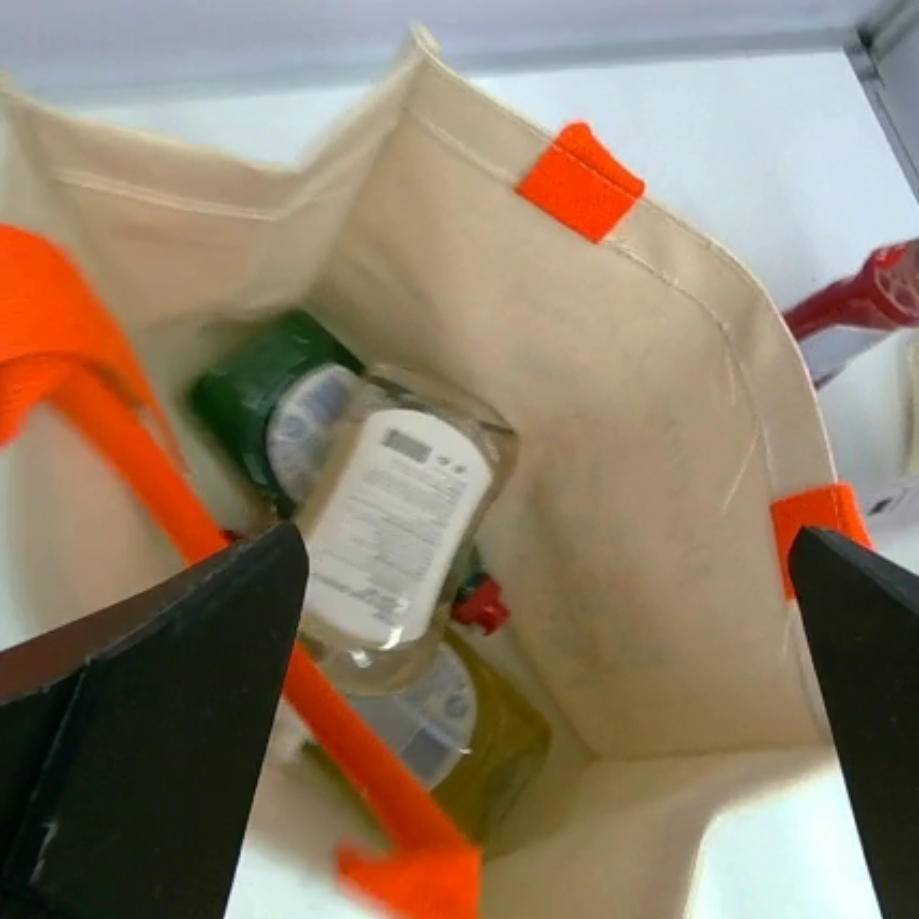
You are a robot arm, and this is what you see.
Query: How far should the hand move laterally to line up with the dark green bottle located at [252, 381], in millimetres? No need to be exact. Tell me briefly.
Result: Probably 161 millimetres to the left.
Query: How far forward until the jaws are level with the dark green bottle located at [252, 381], in millimetres? No need to be exact. Tell me briefly.
Result: It's 221 millimetres.
